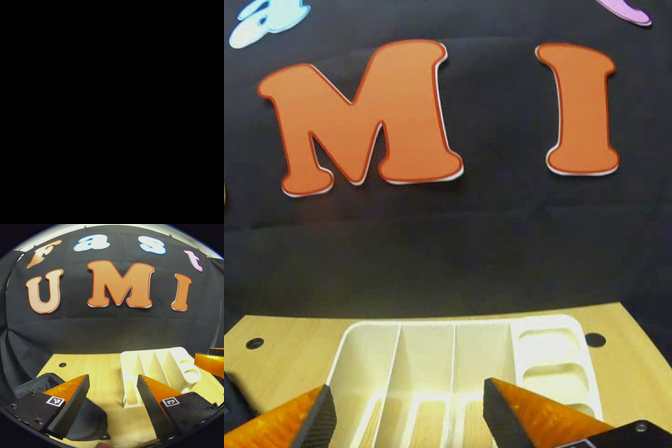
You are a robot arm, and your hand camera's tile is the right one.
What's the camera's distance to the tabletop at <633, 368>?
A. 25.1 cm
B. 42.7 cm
B. 42.7 cm
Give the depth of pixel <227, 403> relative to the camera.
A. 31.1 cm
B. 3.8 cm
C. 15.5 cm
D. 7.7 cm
A. 31.1 cm
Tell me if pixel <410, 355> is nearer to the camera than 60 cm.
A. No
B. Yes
B. Yes
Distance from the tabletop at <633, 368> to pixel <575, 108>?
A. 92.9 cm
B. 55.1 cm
B. 55.1 cm
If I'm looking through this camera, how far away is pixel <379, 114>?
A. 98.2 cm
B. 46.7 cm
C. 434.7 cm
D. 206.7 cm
B. 46.7 cm
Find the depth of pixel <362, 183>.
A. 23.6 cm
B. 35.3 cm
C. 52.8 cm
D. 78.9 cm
C. 52.8 cm
